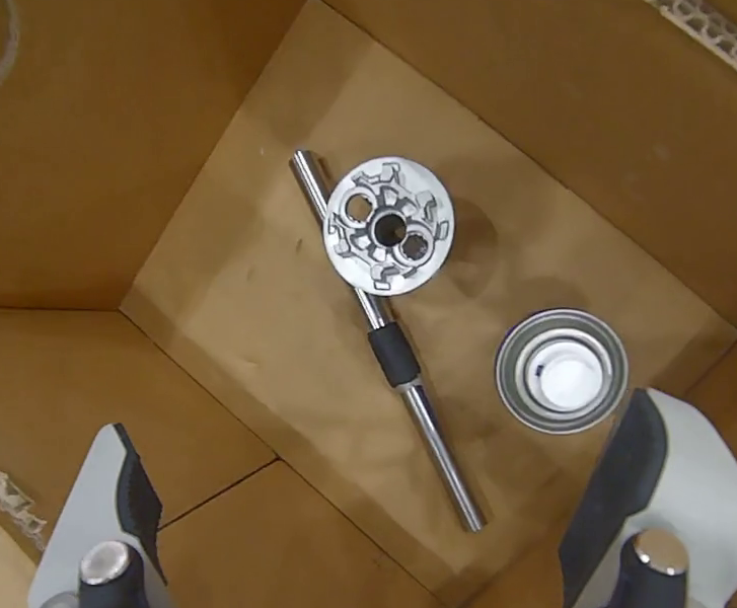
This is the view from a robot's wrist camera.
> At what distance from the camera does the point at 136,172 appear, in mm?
Approximately 271 mm
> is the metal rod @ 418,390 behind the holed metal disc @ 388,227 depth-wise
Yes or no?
Yes
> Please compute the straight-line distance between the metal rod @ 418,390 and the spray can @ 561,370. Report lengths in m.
Approximately 0.111 m
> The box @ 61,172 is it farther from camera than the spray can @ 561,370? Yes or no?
Yes
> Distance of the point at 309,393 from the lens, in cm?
Approximately 28.5 cm
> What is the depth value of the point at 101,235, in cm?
Approximately 27.7 cm
